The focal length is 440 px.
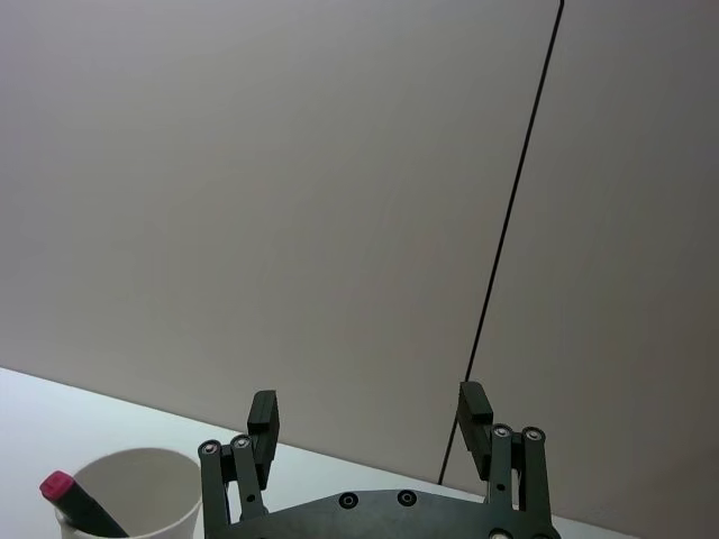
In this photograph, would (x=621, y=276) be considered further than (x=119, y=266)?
No

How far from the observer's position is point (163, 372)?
56.4 centimetres

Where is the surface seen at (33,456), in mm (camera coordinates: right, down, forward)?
(-332, 191, 450)

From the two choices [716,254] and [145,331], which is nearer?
[716,254]

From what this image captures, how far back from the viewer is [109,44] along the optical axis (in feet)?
1.580

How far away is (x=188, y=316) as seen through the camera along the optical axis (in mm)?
542

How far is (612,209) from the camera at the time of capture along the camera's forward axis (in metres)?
0.432

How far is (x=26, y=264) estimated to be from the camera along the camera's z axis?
0.554 m

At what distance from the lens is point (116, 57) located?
19.06 inches

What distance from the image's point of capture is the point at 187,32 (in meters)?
0.468

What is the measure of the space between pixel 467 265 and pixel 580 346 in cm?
14.7

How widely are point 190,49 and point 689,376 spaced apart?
2.053 feet

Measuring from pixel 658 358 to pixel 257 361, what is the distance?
44.2 centimetres

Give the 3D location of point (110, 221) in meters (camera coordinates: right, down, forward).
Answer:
(-0.296, -0.058, 0.529)

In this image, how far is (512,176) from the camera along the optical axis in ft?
1.460

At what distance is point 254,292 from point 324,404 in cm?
16.0

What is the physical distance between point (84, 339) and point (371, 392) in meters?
0.377

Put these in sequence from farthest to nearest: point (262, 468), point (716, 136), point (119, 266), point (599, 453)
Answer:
point (119, 266)
point (599, 453)
point (716, 136)
point (262, 468)

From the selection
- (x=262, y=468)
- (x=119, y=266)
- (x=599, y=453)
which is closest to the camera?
(x=262, y=468)

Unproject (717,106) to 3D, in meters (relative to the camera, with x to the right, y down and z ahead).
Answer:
(0.322, -0.147, 0.393)

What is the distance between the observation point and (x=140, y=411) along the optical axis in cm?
55.9

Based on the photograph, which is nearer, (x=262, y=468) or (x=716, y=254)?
(x=262, y=468)

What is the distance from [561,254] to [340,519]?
41.9 cm
